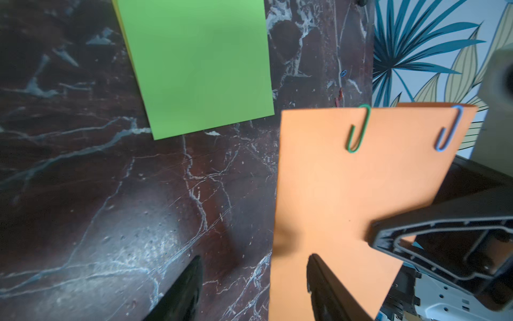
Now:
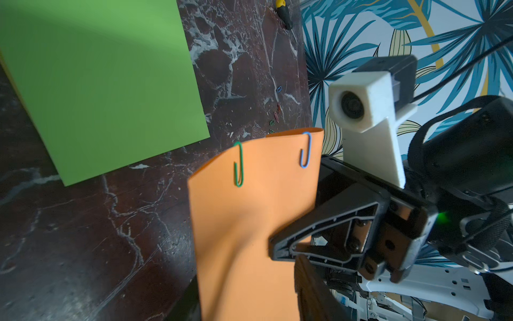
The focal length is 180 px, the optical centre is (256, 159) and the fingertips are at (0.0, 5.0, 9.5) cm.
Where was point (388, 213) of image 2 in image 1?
out of view
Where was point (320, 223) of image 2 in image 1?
[443, 222]
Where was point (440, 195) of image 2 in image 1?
out of view
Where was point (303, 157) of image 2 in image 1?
[442, 138]
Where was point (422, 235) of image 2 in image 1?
out of view
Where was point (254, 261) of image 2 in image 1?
[347, 239]
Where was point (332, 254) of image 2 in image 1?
[444, 263]
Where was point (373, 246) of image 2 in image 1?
[510, 272]
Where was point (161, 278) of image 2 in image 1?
[219, 247]
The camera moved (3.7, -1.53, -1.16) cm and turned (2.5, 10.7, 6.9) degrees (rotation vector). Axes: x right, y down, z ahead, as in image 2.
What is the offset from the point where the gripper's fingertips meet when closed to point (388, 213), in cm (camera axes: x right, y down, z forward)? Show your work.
Match in image 1: out of view, so can't triangulate
Estimated depth ≈ 13.1 cm
Right of the camera ≈ 9.7 cm
Down from the camera ≈ 3.7 cm
From the fingertips = (right, down, depth) - fingertips = (9.7, 3.7, 13.1) - (0.0, 5.0, 9.5) = (9.7, -1.3, 3.6) cm
Would closing now pinch that exact spot? no
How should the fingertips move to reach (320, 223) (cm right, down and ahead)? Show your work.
Match in image 1: (443, 222)
Lens distortion: small
With the camera's turn undone = (443, 222) rotated by (-2.5, -10.7, -6.9) degrees = (391, 203)
Disparity in x = 391 - 320 = 71 px
Pixels from centre = 391 - 256 = 135 px
Depth = (focal length * move right - pixels from centre * move ahead) / disparity = (180 * 3.7 - 135 * (-1.16)) / 71 = (666 - (-156.6)) / 71 = 822.6 / 71 = 11.6 cm
Right of the camera ≈ 4.2 cm
Down from the camera ≈ 3.8 cm
From the fingertips = (right, down, depth) - fingertips = (4.2, 3.8, 11.6) - (0.0, 5.0, 9.5) = (4.2, -1.2, 2.1) cm
Would closing now pinch that exact spot? no
